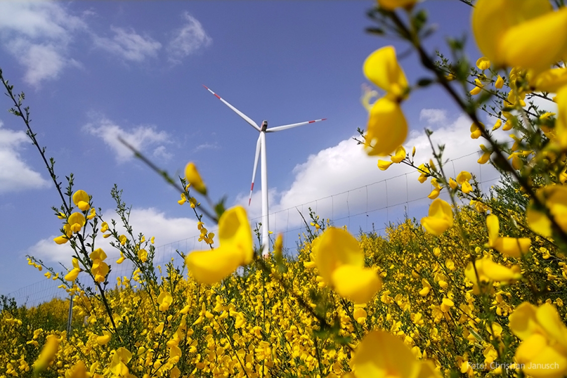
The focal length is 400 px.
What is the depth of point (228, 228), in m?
0.122
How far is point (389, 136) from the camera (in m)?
0.114
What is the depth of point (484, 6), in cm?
11.1
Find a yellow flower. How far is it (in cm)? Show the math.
Pixel: (226, 250)
Edge pixels: (199, 282), (247, 218)
Apparent size = sqrt((247 - 199)^2 + (282 - 218)^2) = 80 px
True size: about 2.4 cm
Distance from the camera = focal length * true size / apparent size = 400 * 2.4 / 80 = 12.0 cm
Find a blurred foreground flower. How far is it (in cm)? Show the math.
Pixel: (387, 106)
Edge pixels: (385, 154), (387, 46)
Apparent size = sqrt((387 - 385)^2 + (154 - 46)^2) = 108 px
True size: about 3.1 cm
Distance from the camera = focal length * true size / apparent size = 400 * 3.1 / 108 = 11.5 cm
